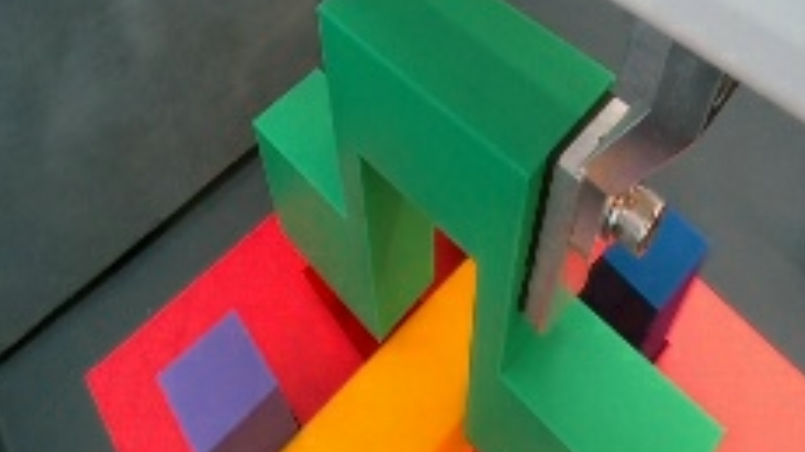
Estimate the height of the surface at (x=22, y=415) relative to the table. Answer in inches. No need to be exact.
Approx. 0 inches
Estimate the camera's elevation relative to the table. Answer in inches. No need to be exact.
Approx. 10 inches
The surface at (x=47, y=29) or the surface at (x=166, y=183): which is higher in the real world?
The surface at (x=47, y=29)
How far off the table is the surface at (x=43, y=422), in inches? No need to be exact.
Approx. 0 inches
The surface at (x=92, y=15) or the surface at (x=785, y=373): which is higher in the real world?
The surface at (x=92, y=15)
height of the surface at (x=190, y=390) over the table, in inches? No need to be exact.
Approx. 4 inches
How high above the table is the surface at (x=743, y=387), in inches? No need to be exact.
Approx. 2 inches
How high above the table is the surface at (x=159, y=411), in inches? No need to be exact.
Approx. 2 inches
